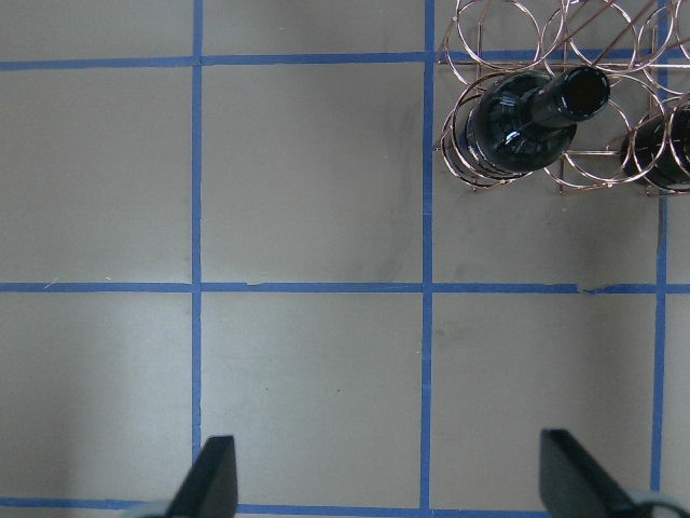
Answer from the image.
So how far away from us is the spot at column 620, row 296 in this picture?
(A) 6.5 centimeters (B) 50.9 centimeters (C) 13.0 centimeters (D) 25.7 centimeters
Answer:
B
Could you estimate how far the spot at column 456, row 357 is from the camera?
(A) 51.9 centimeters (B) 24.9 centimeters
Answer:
A
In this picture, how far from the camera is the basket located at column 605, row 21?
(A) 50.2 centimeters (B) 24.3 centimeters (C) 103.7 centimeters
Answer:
A
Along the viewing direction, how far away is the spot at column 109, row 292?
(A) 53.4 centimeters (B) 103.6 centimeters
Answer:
A
